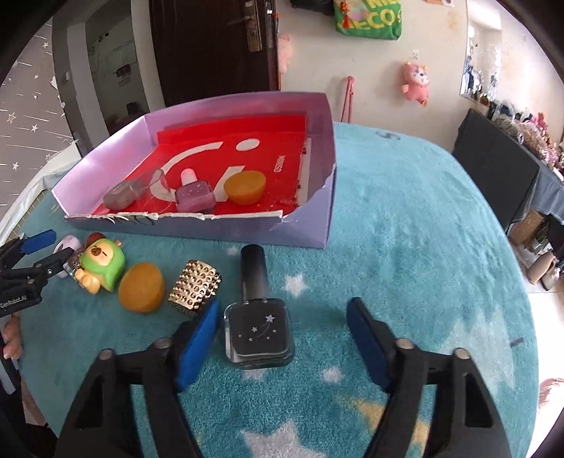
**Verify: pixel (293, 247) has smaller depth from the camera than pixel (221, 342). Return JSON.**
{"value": false}

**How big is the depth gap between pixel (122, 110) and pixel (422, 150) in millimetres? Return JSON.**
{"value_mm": 2516}

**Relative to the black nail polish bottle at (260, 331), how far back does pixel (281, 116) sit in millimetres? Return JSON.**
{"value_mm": 161}

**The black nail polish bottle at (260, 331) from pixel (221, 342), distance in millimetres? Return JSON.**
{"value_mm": 32}

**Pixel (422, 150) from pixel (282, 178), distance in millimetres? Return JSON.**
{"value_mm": 242}

